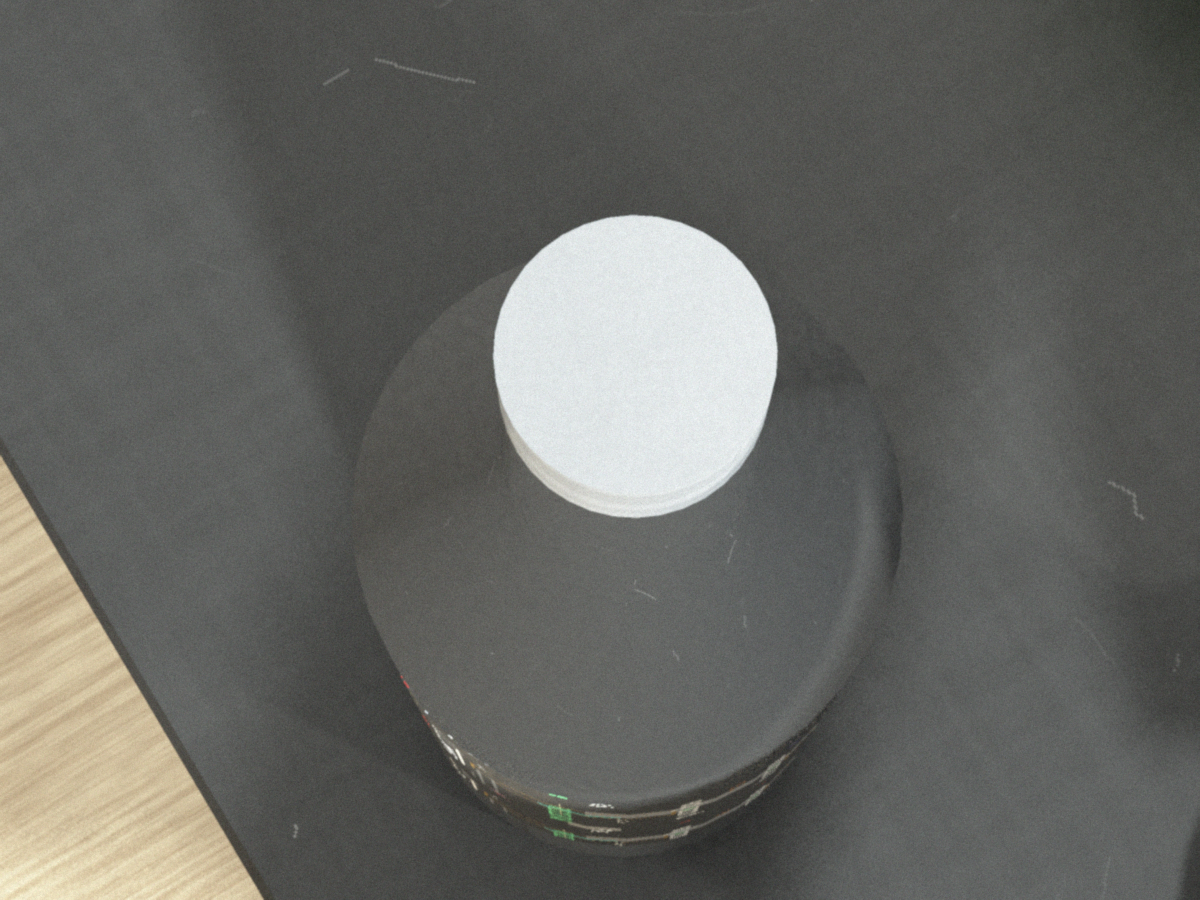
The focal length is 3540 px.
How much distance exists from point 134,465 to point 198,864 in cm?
61.5

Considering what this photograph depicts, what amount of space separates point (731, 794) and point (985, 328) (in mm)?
161

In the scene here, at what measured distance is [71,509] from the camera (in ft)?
2.22

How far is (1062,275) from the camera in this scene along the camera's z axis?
26.89 inches

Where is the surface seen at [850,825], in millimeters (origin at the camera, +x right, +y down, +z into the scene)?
(47, 71, 666)

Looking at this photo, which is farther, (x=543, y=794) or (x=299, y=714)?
(x=299, y=714)

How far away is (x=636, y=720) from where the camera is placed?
46.5cm

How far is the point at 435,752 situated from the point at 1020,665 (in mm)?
112

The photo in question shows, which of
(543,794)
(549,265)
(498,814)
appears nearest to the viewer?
(549,265)

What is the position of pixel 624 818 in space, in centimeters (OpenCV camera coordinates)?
(0.4, 5.7, 54.6)

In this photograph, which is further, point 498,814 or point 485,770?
point 498,814

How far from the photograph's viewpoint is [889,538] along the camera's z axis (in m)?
0.48

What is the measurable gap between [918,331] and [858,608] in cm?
21.1

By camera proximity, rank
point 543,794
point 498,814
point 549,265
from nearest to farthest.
point 549,265 < point 543,794 < point 498,814

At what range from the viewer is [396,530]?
471 mm

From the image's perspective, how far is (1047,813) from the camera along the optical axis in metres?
0.67

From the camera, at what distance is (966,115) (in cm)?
68.8

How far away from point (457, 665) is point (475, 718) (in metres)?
0.01

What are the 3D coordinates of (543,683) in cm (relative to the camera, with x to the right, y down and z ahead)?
(-0.7, 3.0, 46.1)

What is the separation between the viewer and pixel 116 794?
1276 millimetres

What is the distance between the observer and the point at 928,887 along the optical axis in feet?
2.18

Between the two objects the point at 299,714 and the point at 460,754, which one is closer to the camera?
the point at 460,754

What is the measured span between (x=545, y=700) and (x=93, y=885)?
0.83 m
